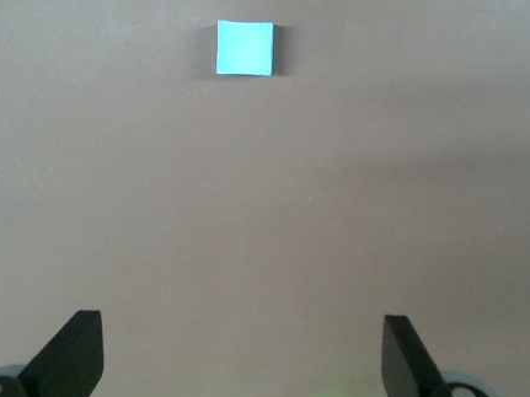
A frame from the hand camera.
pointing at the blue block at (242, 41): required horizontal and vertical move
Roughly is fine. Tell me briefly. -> Adjust 0.02 m left and 0.16 m up.
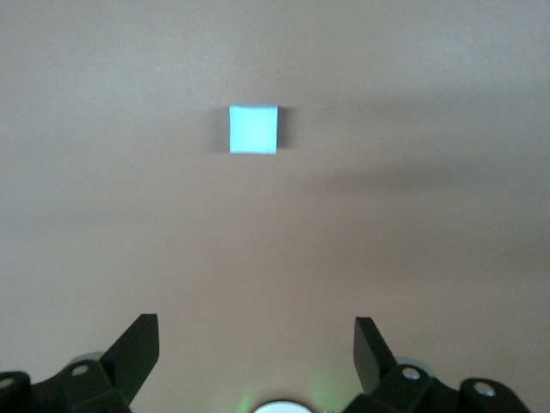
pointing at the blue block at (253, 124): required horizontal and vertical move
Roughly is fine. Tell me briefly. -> Adjust 0.02 m left and 0.15 m up.
